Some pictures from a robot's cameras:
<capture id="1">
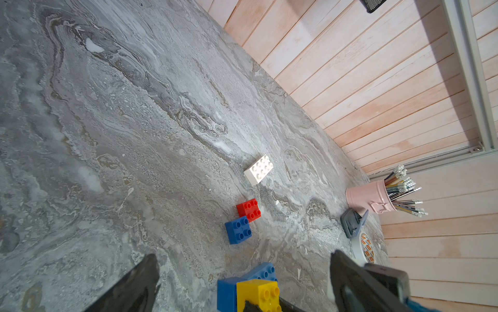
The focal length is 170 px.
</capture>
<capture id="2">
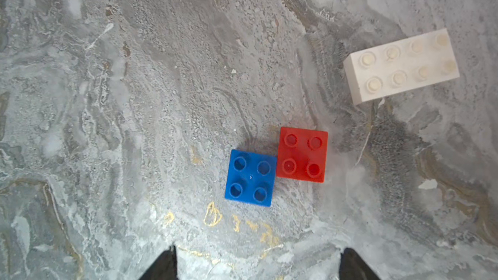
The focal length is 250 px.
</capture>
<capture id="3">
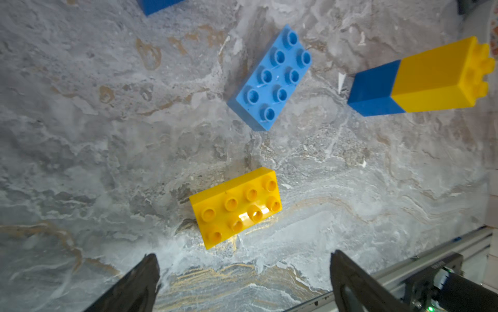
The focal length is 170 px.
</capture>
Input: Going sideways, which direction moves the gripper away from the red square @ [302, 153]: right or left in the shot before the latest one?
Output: left
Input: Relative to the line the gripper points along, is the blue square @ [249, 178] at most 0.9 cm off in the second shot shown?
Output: Nope.
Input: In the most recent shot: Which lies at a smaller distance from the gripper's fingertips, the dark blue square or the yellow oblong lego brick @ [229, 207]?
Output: yellow oblong lego brick
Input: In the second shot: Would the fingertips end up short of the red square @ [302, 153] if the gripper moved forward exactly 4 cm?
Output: Yep.
